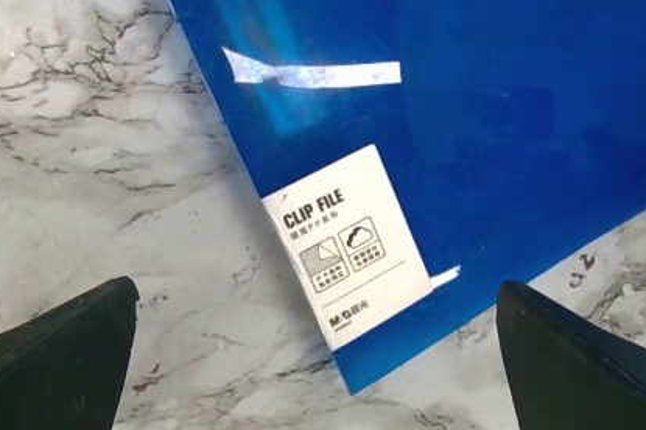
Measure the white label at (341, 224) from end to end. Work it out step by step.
Physical span ≈ 6.9 cm
Endpoints: (318, 172), (385, 318)
Apparent span = sqrt((385 - 318)^2 + (318 - 172)^2) = 161 px
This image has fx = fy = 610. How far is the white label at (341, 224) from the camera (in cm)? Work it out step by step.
Distance = focal length * physical span / apparent span = 610 * 6.9 / 161 = 26.1 cm
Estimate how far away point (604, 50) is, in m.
0.298
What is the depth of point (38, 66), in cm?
22.1
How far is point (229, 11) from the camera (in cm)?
22.9
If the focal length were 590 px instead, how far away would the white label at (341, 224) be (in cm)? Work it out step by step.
Distance = focal length * physical span / apparent span = 590 * 6.9 / 161 = 25.3 cm
